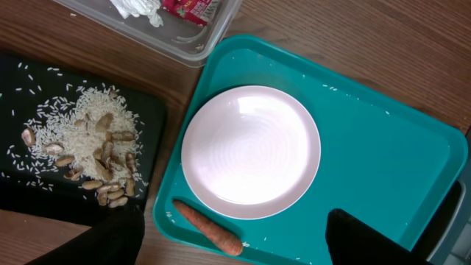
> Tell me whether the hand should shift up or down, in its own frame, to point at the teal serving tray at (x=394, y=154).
down
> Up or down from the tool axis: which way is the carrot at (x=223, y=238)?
down
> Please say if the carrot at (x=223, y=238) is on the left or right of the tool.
left
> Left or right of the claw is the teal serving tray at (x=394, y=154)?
right
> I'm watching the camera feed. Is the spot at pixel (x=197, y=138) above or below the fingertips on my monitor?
above
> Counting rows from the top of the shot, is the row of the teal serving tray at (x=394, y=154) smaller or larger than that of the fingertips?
smaller
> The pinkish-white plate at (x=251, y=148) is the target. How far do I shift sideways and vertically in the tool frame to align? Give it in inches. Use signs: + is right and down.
[0.8, 3.7]
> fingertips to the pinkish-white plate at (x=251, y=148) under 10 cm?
no
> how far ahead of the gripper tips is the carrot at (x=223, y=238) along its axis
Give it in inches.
6.7
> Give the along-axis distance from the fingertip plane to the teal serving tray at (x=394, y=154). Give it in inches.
9.4
